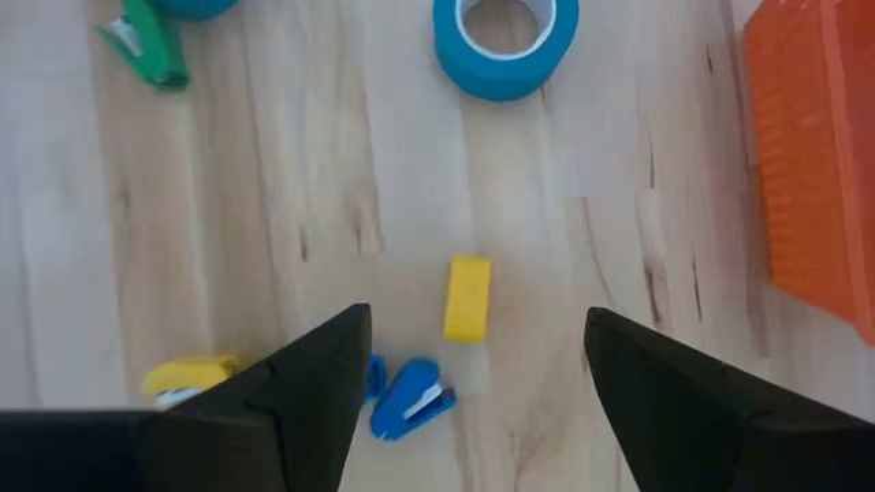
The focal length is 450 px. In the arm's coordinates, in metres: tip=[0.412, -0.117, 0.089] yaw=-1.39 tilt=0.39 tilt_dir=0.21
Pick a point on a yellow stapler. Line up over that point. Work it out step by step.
Yellow stapler: pixel (466, 297)
Going straight down, the gripper lands at: (465, 296)
Gap right in the image ≈ 0.001 m
Gap up in the image ≈ 0.000 m
Image right, in the arm's axes = (cos(yaw), sin(yaw)) = (cos(-1.39), sin(-1.39)) = (0.180, -0.984)
Image up, in the arm's axes = (-sin(yaw), cos(yaw)) = (0.984, 0.180)
Move = gap right × image right + gap up × image up = 0.001 × (0.180, -0.984) + 0.000 × (0.984, 0.180) = (0.000, -0.001) m
New position = tip + move = (0.412, -0.117) + (0.000, -0.001) = (0.412, -0.118) m
Distance to move = √(0.000² + (-0.001)²) = 0.001 m
Lined up before the move (within 0.02 m)? 0.001 < 0.02, so yes
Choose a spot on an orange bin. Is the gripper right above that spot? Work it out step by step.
Orange bin: pixel (820, 163)
Going straight down, the gripper lands at: (465, 296)
Gap right in the image ≈ 0.129 m
Gap up in the image ≈ 0.052 m
Image right, in the arm's axes = (cos(yaw), sin(yaw)) = (cos(-1.39), sin(-1.39)) = (0.180, -0.984)
Image up, in the arm's axes = (-sin(yaw), cos(yaw)) = (0.984, 0.180)
Move = gap right × image right + gap up × image up = 0.129 × (0.180, -0.984) + 0.052 × (0.984, 0.180) = (0.074, -0.118) m
New position = tip + move = (0.412, -0.117) + (0.074, -0.118) = (0.486, -0.235) m
Distance to move = √(0.074² + (-0.118)²) = 0.139 m
Lined up (within 0.02 m)? 0.139 ≥ 0.02, so no
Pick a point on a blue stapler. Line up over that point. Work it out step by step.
Blue stapler: pixel (409, 398)
Going straight down, the gripper lands at: (465, 296)
Gap right in the image ≈ -0.023 m
Gap up in the image ≈ -0.045 m
Image right, in the arm's axes = (cos(yaw), sin(yaw)) = (cos(-1.39), sin(-1.39)) = (0.180, -0.984)
Image up, in the arm's axes = (-sin(yaw), cos(yaw)) = (0.984, 0.180)
Move = gap right × image right + gap up × image up = -0.023 × (0.180, -0.984) + (-0.045) × (0.984, 0.180) = (-0.048, 0.015) m
New position = tip + move = (0.412, -0.117) + (-0.048, 0.015) = (0.364, -0.102) m
Distance to move = √((-0.048)² + 0.015²) = 0.050 m
Lined up before the move (within 0.02 m)? 0.050 ≥ 0.02, so no
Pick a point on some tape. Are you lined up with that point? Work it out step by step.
Tape: pixel (505, 40)
Going straight down, the gripper lands at: (465, 296)
Gap right in the image ≈ 0.019 m
Gap up in the image ≈ 0.120 m
Image right, in the arm's axes = (cos(yaw), sin(yaw)) = (cos(-1.39), sin(-1.39)) = (0.180, -0.984)
Image up, in the arm's axes = (-sin(yaw), cos(yaw)) = (0.984, 0.180)
Move = gap right × image right + gap up × image up = 0.019 × (0.180, -0.984) + 0.120 × (0.984, 0.180) = (0.121, 0.003) m
New position = tip + move = (0.412, -0.117) + (0.121, 0.003) = (0.533, -0.114) m
Distance to move = √(0.121² + 0.003²) = 0.121 m
Lined up (within 0.02 m)? 0.121 ≥ 0.02, so no
